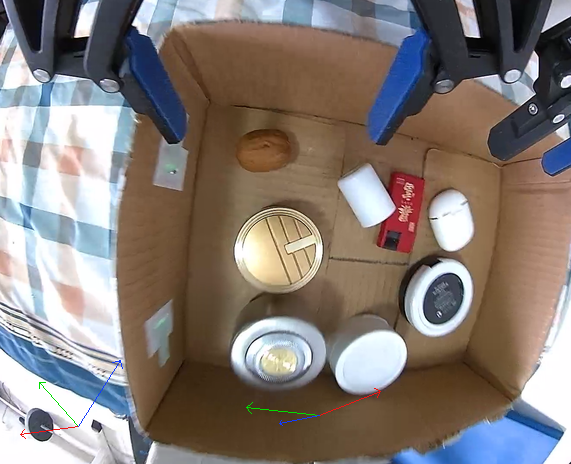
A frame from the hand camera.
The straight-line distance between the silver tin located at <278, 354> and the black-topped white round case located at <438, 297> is 15 cm.
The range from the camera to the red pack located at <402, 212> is 22 cm.
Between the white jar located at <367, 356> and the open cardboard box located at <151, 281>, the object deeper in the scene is the white jar.
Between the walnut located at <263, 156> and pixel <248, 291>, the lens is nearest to the walnut located at <263, 156>.
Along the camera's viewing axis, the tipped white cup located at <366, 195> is 19 cm out.
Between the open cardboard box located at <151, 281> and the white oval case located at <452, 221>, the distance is 24 cm.
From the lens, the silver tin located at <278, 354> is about 17 cm away.
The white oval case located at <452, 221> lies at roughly 20 cm from the camera.
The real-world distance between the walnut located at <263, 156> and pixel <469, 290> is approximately 22 cm.
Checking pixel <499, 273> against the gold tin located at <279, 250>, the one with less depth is the gold tin located at <279, 250>.
